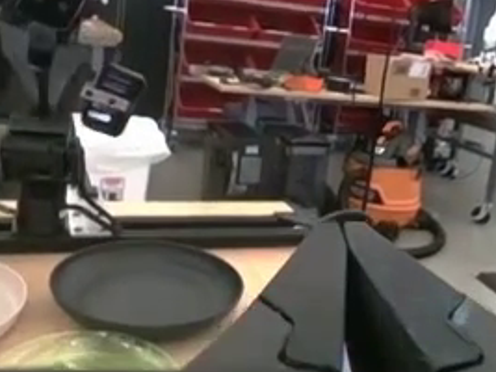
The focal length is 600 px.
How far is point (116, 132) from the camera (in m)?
0.507
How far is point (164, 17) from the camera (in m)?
4.588
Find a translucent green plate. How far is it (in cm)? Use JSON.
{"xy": [84, 352], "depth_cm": 51.4}
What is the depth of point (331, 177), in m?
3.530
